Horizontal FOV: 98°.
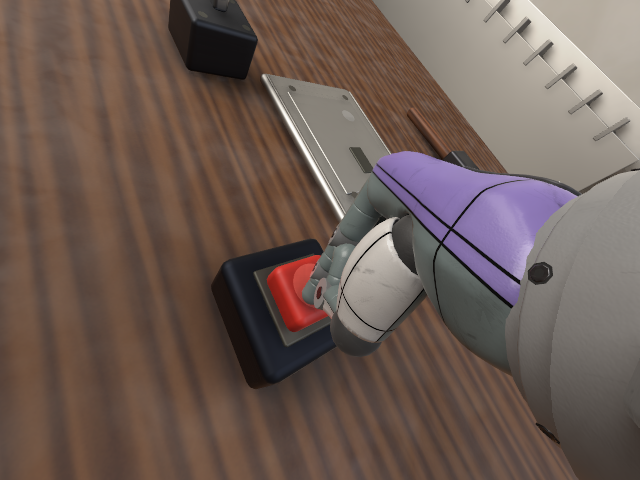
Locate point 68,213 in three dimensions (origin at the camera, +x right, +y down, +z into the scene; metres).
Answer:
(-0.184, -0.019, 0.202)

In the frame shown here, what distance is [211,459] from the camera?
175 mm

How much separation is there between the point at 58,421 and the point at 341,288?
0.178 m

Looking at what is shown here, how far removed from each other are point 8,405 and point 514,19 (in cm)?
143.1

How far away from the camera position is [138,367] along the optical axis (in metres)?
0.179

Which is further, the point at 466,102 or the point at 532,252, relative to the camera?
the point at 466,102

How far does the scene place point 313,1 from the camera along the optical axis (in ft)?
2.237

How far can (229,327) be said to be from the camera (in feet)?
0.665

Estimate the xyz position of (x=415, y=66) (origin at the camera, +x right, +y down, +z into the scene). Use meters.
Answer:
(0.294, -0.535, 0.852)

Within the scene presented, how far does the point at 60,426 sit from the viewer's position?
0.495 ft

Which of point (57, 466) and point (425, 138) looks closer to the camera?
point (57, 466)

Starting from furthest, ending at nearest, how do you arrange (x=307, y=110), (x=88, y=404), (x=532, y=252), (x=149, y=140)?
1. (x=307, y=110)
2. (x=149, y=140)
3. (x=88, y=404)
4. (x=532, y=252)

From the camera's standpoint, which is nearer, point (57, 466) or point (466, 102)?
point (57, 466)

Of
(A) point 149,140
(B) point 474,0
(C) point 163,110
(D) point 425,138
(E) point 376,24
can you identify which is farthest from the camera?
(B) point 474,0

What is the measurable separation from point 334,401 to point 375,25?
1.024 metres

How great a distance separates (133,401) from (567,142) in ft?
4.007

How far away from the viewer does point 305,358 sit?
0.185 meters

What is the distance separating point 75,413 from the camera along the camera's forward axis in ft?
0.512

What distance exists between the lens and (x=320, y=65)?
20.76 inches

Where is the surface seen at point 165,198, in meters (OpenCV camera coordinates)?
(-0.137, -0.037, 0.244)

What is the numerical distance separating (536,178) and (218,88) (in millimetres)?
379

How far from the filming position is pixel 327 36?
61.6 cm

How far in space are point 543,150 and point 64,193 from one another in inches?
47.94
